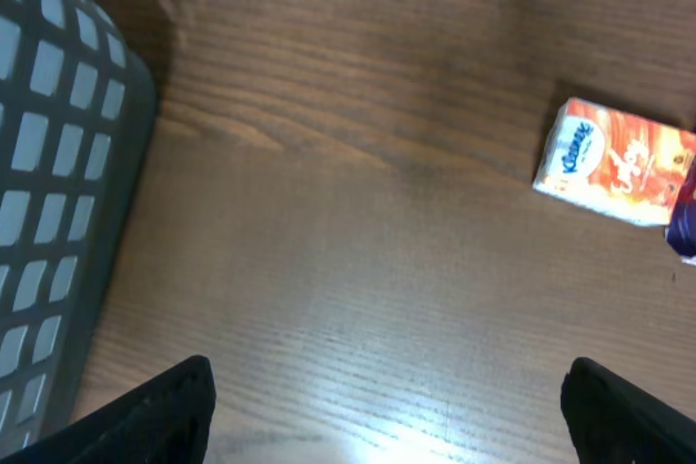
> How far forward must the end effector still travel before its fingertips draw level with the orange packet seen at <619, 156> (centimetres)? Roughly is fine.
15 cm or so.
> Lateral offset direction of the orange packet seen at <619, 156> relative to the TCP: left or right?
Right, judging by the image.
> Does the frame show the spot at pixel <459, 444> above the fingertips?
No.
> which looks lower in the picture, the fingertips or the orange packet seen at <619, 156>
The fingertips are lower in the picture.
